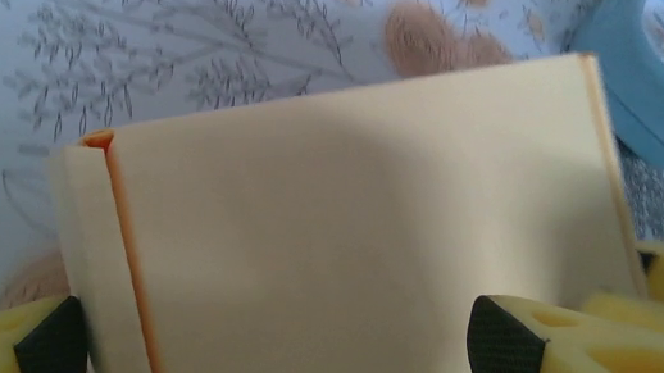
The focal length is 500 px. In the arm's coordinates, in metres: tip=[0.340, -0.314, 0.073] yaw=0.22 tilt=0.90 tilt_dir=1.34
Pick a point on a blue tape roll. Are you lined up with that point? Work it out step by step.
Blue tape roll: at (644, 60)
Where the gripper would land if lowered straight down: (279, 320)
Error right in the image: about 0.202 m
Error up in the image: about 0.109 m
Image right, in the arm's axes = (cos(yaw), sin(yaw)) = (cos(0.22), sin(0.22)) = (0.976, 0.218)
Image up, in the arm's axes = (-sin(yaw), cos(yaw)) = (-0.218, 0.976)
Move = error right * image right + error up * image up = 0.202 * (0.976, 0.218) + 0.109 * (-0.218, 0.976) = (0.173, 0.150) m
Target = tip + move = (0.340, -0.314) + (0.173, 0.150) = (0.513, -0.164) m
Distance to move = sqrt(0.173^2 + 0.150^2) = 0.229 m
Lined up (within 0.02 m)? 0.229 >= 0.02, so no
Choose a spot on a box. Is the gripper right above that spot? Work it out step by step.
Box: at (355, 254)
Where the gripper would land if lowered straight down: (279, 320)
Error right in the image: about 0.016 m
Error up in the image: about 0.013 m
Image right, in the arm's axes = (cos(yaw), sin(yaw)) = (cos(0.22), sin(0.22)) = (0.976, 0.218)
Image up, in the arm's axes = (-sin(yaw), cos(yaw)) = (-0.218, 0.976)
Move = error right * image right + error up * image up = 0.016 * (0.976, 0.218) + 0.013 * (-0.218, 0.976) = (0.013, 0.016) m
Target = tip + move = (0.340, -0.314) + (0.013, 0.016) = (0.353, -0.298) m
Distance to move = sqrt(0.013^2 + 0.016^2) = 0.021 m
Lined up (within 0.02 m)? 0.021 >= 0.02, so no
